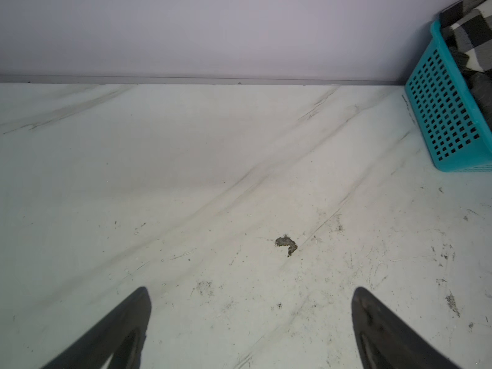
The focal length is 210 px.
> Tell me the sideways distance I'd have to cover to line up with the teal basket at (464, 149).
Right: 33.2 centimeters
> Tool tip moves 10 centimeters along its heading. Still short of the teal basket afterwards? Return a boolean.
True
